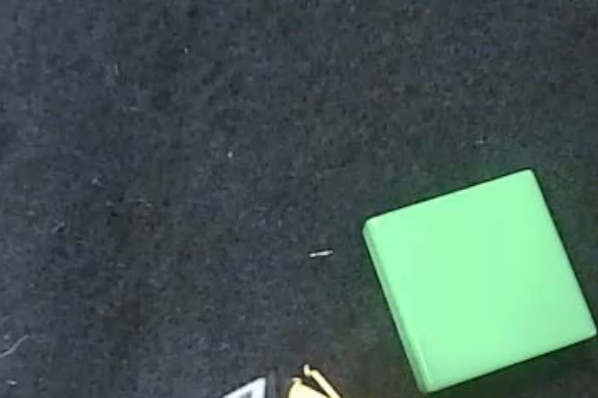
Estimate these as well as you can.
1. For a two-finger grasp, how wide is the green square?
approx. 3.5 centimetres
